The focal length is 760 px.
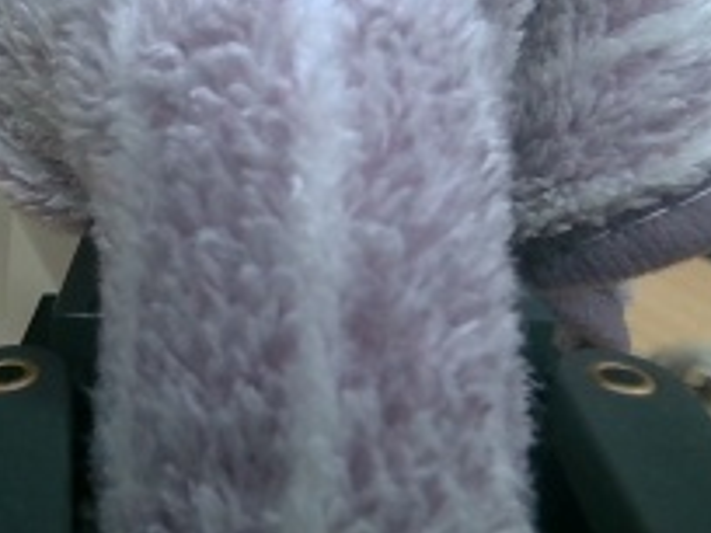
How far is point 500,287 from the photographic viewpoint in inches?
2.84

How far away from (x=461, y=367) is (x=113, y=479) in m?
0.031

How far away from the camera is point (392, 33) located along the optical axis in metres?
0.069

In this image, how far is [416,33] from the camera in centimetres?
7.0

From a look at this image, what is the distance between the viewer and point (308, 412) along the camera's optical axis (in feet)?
0.201

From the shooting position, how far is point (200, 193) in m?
0.064

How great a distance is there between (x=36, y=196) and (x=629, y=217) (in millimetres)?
71

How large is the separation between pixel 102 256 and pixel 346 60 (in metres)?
0.029

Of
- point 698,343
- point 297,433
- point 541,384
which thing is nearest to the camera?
point 297,433

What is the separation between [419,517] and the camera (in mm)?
63

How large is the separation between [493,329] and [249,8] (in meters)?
0.035

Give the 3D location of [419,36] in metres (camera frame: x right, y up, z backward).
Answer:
(0.006, 0.021, -0.070)

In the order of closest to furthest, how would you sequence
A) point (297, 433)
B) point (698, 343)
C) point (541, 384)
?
1. point (297, 433)
2. point (541, 384)
3. point (698, 343)

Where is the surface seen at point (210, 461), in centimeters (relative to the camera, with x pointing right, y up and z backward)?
(-1.2, -1.6, -6.1)

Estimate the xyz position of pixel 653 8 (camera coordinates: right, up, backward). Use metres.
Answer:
(0.032, 0.029, -0.090)

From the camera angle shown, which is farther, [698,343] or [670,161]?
[698,343]

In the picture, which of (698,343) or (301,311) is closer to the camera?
(301,311)

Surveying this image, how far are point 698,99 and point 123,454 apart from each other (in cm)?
7.3

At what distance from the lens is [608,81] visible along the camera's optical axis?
0.298 feet

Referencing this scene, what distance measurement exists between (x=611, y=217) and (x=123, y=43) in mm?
59

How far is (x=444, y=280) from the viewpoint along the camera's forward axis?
2.65 inches

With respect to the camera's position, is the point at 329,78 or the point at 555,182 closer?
the point at 329,78

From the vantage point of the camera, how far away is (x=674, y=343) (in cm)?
40.2
